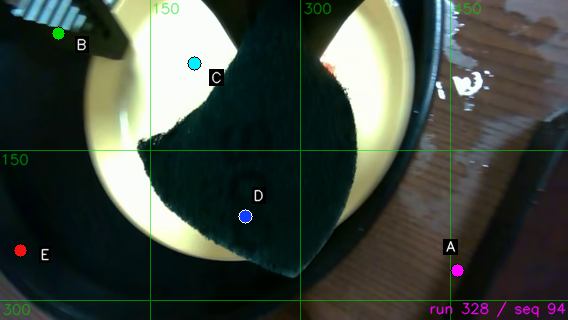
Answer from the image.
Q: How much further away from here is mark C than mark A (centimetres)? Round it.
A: 5 cm
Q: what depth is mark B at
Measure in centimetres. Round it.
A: 15 cm
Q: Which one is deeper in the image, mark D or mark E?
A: mark E
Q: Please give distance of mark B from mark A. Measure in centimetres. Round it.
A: 23 cm
